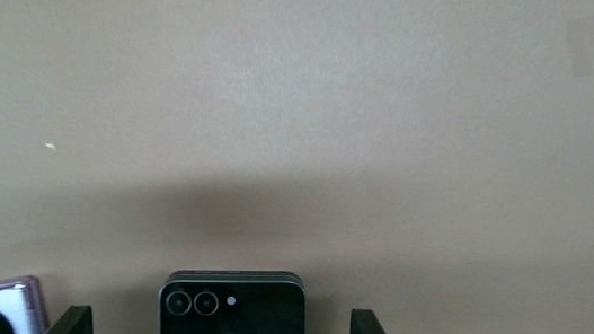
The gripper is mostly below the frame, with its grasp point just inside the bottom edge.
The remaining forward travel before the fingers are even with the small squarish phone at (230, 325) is 0.045 meters.
